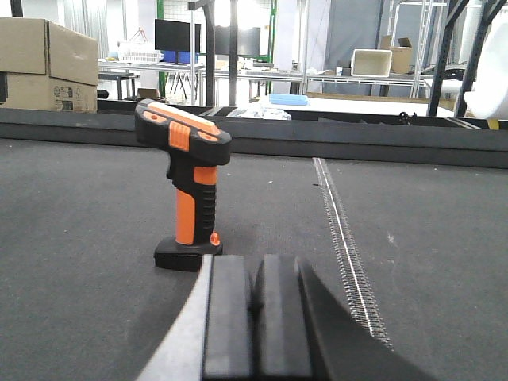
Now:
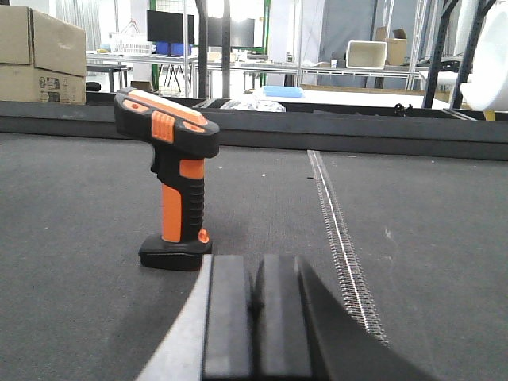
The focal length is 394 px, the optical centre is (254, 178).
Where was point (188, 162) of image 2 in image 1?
[201, 169]
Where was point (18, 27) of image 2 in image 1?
[35, 38]
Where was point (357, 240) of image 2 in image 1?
[361, 244]
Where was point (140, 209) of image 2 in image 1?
[153, 214]
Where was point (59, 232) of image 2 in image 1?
[78, 235]
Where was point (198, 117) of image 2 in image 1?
[212, 127]
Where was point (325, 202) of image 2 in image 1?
[330, 208]
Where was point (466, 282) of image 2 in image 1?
[465, 284]
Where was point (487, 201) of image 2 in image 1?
[488, 208]
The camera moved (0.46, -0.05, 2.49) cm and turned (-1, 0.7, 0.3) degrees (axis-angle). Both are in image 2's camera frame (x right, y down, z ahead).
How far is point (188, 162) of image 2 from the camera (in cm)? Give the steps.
In image 1: (201, 169)
Lens distortion: small
Without the rotation = (201, 169) rotated by (1, -0.7, -0.3) degrees = (196, 162)
Shift in x = 196 - 188 = 8 px, too small to triangulate
Depth by eye ≈ 39.7 cm
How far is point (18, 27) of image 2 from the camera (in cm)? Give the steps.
In image 1: (35, 38)
Lens distortion: small
Without the rotation = (35, 38) rotated by (1, -0.7, -0.3) degrees = (26, 30)
Shift in x = 26 - 18 = 8 px, too small to triangulate
Depth by eye ≈ 90.8 cm
